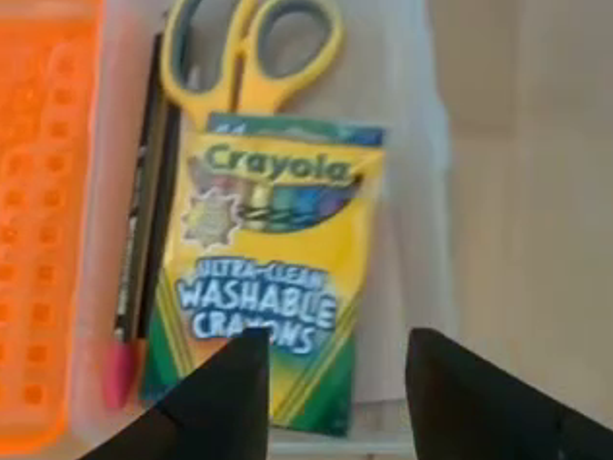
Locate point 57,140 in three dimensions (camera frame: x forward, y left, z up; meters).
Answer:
(0.284, 0.114, 0.041)

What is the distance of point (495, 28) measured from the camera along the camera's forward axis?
28.1 cm

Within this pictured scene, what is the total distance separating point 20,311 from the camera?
0.258m

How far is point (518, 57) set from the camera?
0.275 metres

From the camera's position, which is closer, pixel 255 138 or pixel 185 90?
pixel 255 138

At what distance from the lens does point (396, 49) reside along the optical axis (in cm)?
28.1

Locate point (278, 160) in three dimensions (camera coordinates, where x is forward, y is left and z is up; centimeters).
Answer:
(22.1, 1.0, 2.4)

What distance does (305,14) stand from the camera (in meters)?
0.287

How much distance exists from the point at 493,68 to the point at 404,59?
0.038 metres

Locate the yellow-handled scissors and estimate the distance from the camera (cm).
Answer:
[251,35], 27.6 cm

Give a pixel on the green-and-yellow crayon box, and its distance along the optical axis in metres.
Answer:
(270, 282), 0.208 metres

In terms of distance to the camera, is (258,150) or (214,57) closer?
(258,150)

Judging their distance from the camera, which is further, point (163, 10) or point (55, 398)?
point (163, 10)

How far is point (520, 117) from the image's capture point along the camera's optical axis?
0.871ft

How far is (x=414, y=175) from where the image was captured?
0.261 metres

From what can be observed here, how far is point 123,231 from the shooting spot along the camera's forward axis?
24.5 cm

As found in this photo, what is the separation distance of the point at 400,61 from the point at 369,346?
0.416 ft

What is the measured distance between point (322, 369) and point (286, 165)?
7.1cm
